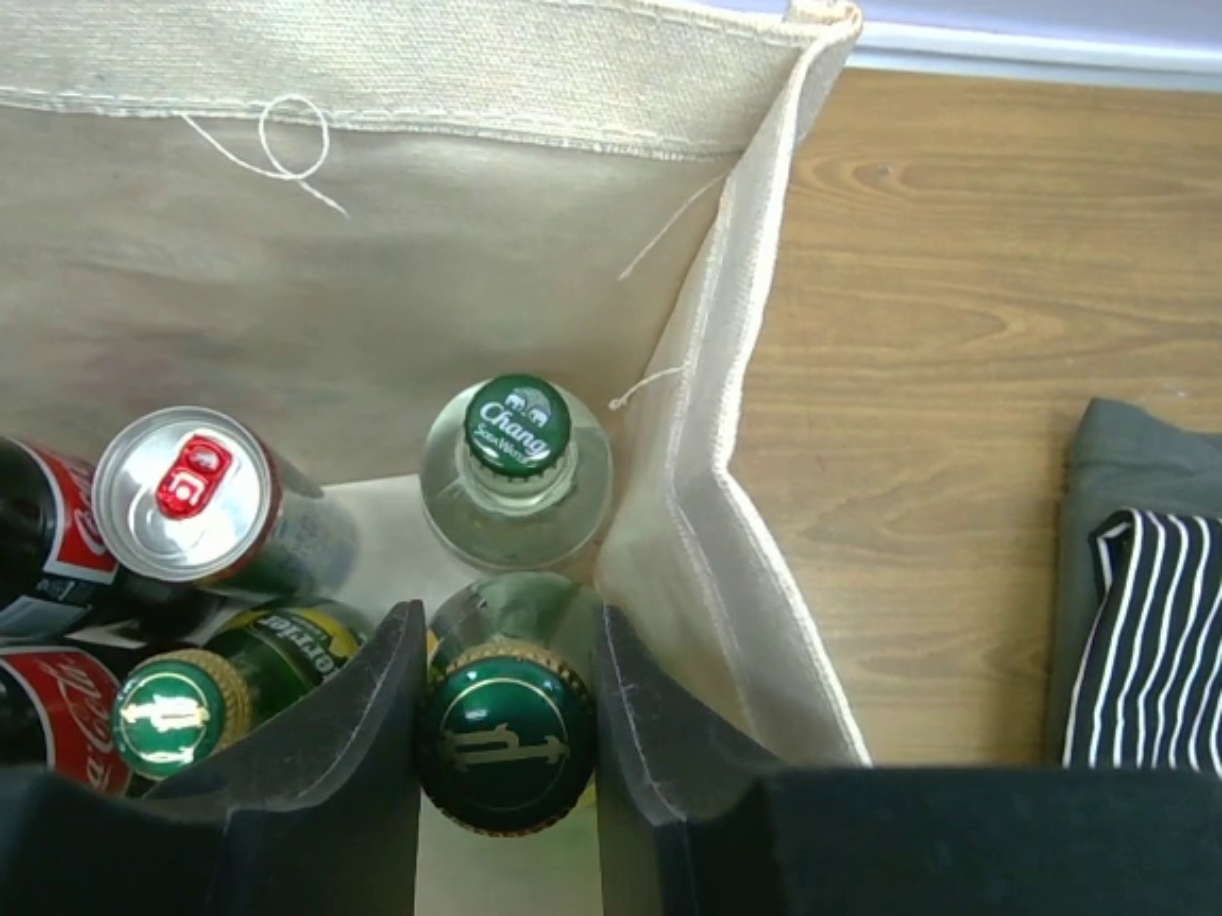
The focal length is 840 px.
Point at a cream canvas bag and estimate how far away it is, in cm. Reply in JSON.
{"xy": [302, 217], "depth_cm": 17.6}
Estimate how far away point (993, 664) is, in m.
0.378
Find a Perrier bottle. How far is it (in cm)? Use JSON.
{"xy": [190, 702], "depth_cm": 17.8}
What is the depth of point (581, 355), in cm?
23.9
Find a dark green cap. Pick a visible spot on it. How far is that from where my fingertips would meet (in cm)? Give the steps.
Where the fingertips would meet: at (513, 625), depth ≈ 14.9 cm
Dark green cap: at (515, 713), depth ≈ 9.7 cm
Ahead = object depth − fingertip depth = 9.7 − 14.9 = -5.2 cm
Right of the fingertips ≈ 0.2 cm
Down from the fingertips ≈ 0.3 cm
Distance = √(ahead² + right² + down²) = √((-5.2)² + 0.2² + 0.3²) = 5.2 cm
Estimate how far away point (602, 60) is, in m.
0.139
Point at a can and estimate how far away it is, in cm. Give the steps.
Position in the image: (198, 504)
Edges: (208, 587), (242, 425)
Size in the image = √((242 − 208)² + (587 − 425)²) = 166 px
Real size ≈ 4.8 cm
Distance = focal length × real size / size in the image = 840 × 4.8 / 166 = 24.3 cm
